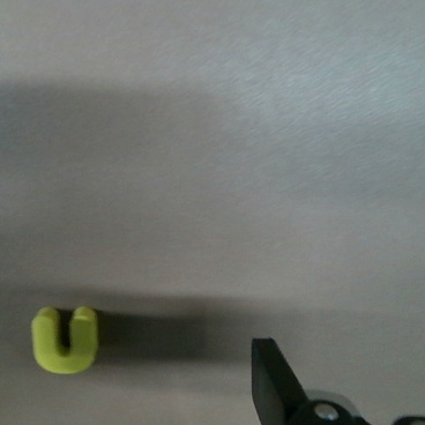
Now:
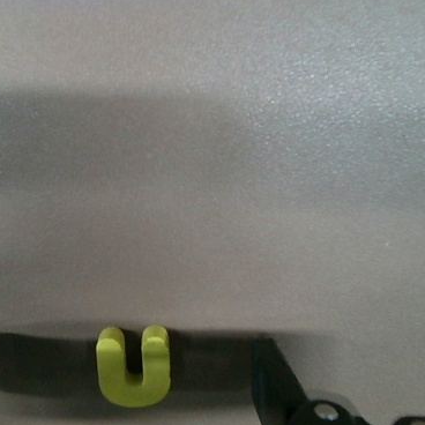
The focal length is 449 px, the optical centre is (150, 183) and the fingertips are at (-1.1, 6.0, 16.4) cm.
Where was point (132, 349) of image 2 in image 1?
[65, 326]
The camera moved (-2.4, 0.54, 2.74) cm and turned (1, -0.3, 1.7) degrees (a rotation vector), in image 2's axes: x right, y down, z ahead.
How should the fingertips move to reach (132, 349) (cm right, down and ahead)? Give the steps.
In image 1: (65, 326)
Lens distortion: small
Without the rotation = (65, 326) rotated by (-1, 0.3, -1.7) degrees = (71, 337)
Parallax in x = 71 - 132 = -61 px
Pixels from centre = 71 - 150 = -79 px
Depth = (focal length * move right - pixels from centre * move ahead) / parallax = (449 * (-2.4) - (-79) * 2.74) / (-61) = (-1077.6 - (-216.46)) / (-61) = -861.14 / (-61) = 14.1 cm
Right of the camera = (x - centre x) * depth / focal length = (132 - 150) * 14.1 / 449 = -0.6 cm
Down from the camera = (y - centre y) * depth / focal length = (349 - 183) * 14.1 / 449 = 5.2 cm
Offset = (right, down, depth) - fingertips = (-0.6, 5.2, 14.1) - (-1.1, 6.0, 16.4) = (0.5, -0.8, -2.3) cm
Between the fingers? yes
